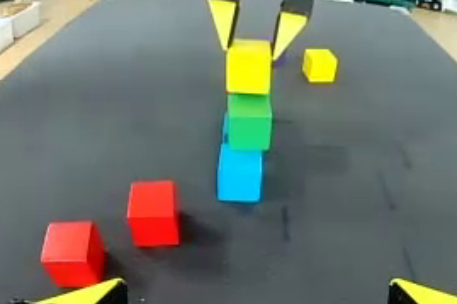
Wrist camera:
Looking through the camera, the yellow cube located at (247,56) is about 9.4 inches away.
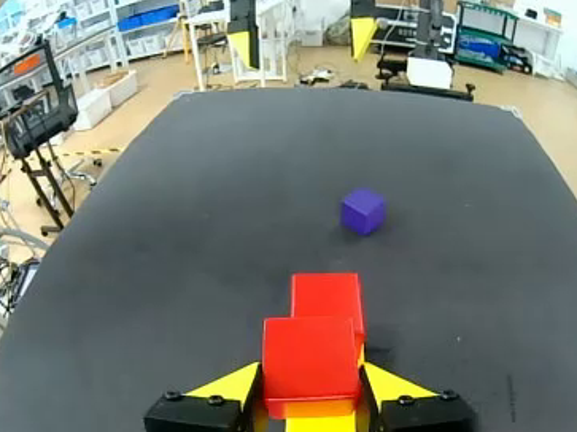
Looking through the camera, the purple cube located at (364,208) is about 12.3 inches away.
